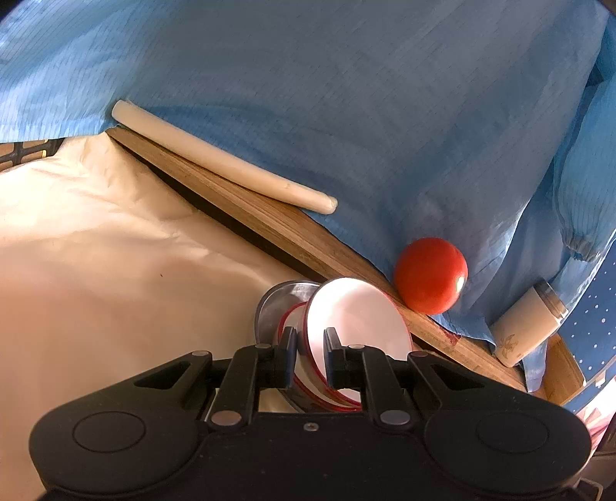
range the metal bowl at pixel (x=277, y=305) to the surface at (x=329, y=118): 17 centimetres
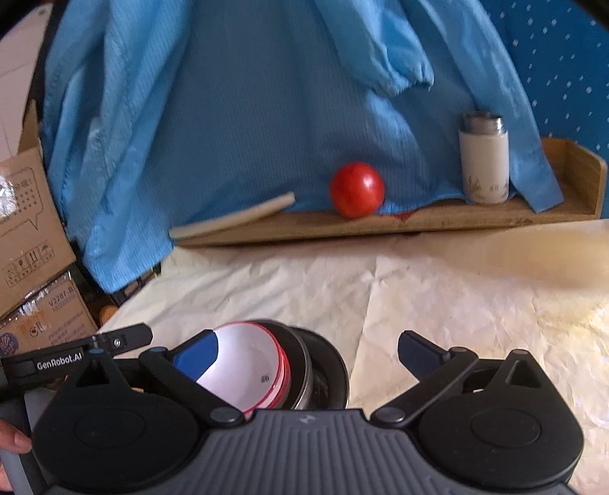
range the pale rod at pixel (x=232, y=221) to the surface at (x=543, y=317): 45 centimetres
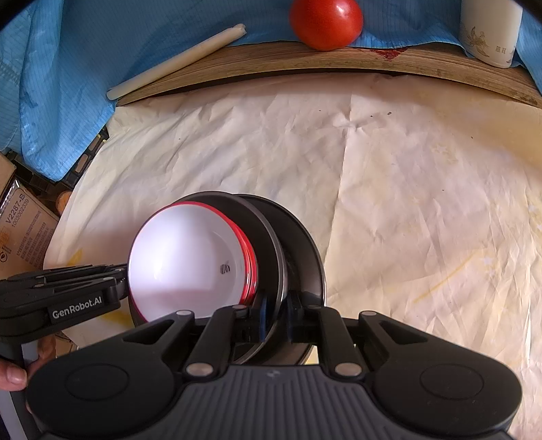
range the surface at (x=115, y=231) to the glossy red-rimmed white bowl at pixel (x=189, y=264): 19 centimetres
